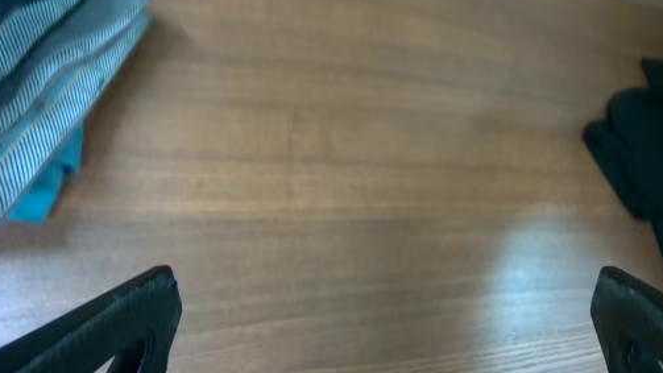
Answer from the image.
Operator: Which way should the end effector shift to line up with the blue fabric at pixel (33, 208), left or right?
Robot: left
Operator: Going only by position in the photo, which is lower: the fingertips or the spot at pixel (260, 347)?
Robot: the spot at pixel (260, 347)
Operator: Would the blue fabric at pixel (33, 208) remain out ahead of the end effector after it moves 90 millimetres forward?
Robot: yes
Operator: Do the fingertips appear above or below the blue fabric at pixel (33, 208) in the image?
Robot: below
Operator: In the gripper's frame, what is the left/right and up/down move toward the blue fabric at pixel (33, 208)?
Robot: 240 millimetres to the left / 97 millimetres down
